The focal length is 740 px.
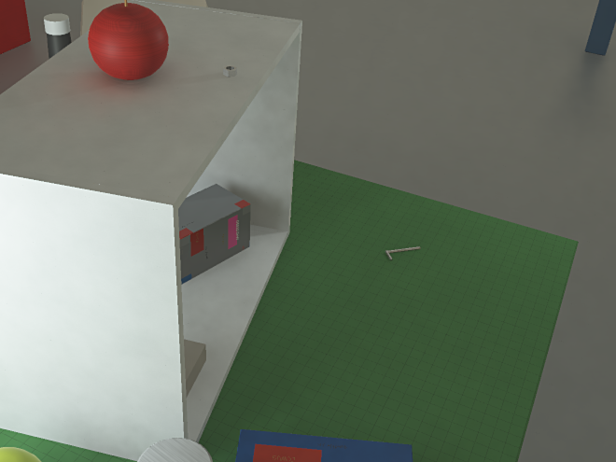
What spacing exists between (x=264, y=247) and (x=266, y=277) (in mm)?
66

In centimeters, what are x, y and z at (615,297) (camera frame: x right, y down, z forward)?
(89.7, 19.3, 217.6)

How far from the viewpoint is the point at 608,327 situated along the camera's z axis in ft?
6.777

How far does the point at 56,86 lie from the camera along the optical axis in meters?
0.715

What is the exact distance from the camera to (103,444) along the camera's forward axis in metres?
0.749

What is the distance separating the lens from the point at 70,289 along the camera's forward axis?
634 mm

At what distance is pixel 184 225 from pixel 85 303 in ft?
1.040

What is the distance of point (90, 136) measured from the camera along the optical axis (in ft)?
2.092

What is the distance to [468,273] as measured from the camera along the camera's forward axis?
1040 mm

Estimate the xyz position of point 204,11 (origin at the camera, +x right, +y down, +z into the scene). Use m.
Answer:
(-0.127, -0.271, 0.912)

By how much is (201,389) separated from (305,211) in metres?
0.398

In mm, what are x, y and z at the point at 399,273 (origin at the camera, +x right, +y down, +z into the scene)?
(127, 59, 1030)

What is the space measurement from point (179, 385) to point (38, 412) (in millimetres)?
175

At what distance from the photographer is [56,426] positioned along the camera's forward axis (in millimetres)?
749

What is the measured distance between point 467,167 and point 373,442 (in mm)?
2119

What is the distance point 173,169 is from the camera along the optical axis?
0.602 m

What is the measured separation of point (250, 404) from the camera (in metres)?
0.821

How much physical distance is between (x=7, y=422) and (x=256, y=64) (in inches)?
17.88
